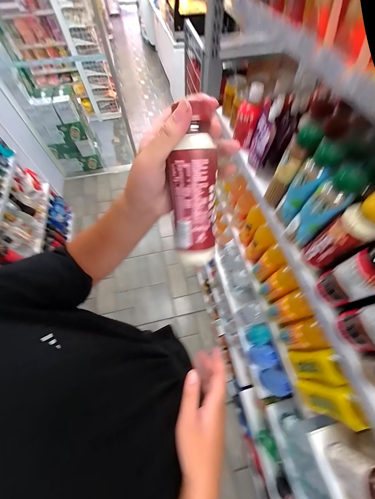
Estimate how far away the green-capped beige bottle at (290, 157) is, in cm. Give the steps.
Edges: (317, 121), (267, 200)
Real size: about 18.8 cm
Size in the image = sqrt((317 - 267)^2 + (200 - 121)^2) = 93 px
Focal length: about 190 px
Distance from the camera = focal length * real size / size in the image = 190 * 18.8 / 93 = 38.4 cm
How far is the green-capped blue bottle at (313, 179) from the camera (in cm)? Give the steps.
Edges: (339, 143), (279, 219)
Real size: about 18.0 cm
Size in the image = sqrt((339 - 279)^2 + (219 - 143)^2) = 97 px
Distance from the camera = focal length * real size / size in the image = 190 * 18.0 / 97 = 35.3 cm
